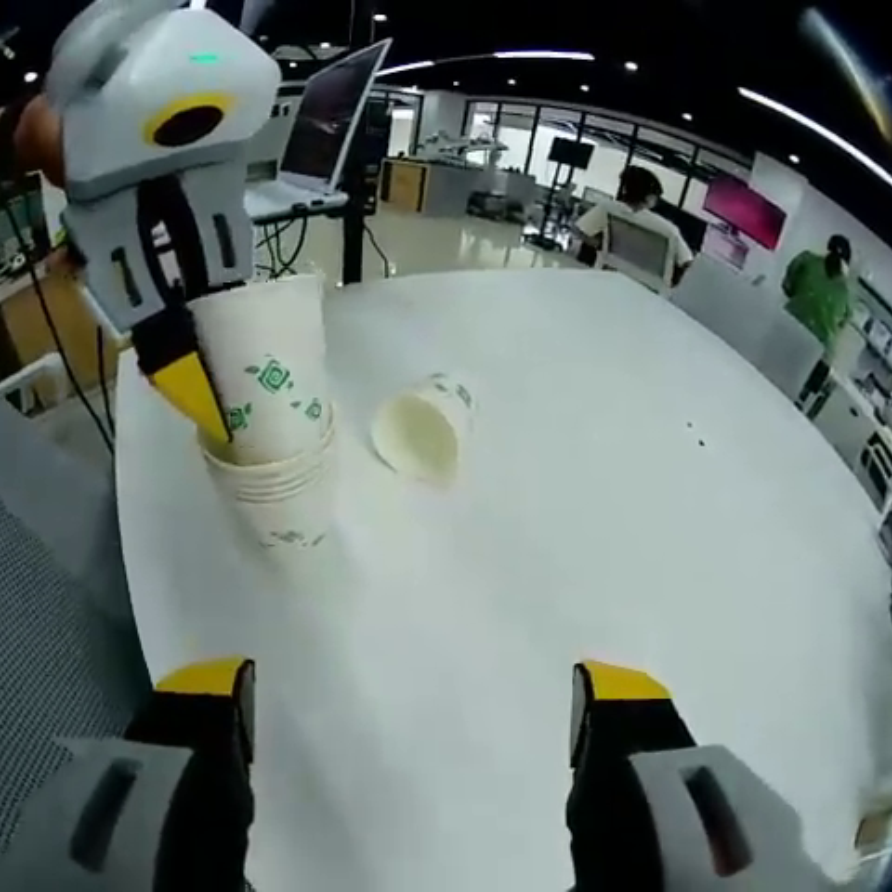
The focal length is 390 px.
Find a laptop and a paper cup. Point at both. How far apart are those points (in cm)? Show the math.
Laptop: at (303, 186), depth ≈ 44.8 cm
Paper cup: at (422, 426), depth ≈ 29.1 cm
Offset across the image ≈ 42.7 cm
Depth offset = 44.8 − 29.1 = 15.7 cm
Distance = √(offset across the image² + depth offset²) = √(42.7² + 15.7²) = 45.5 cm
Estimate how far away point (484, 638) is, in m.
0.230
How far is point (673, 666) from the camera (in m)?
0.217
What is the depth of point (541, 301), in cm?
60.7
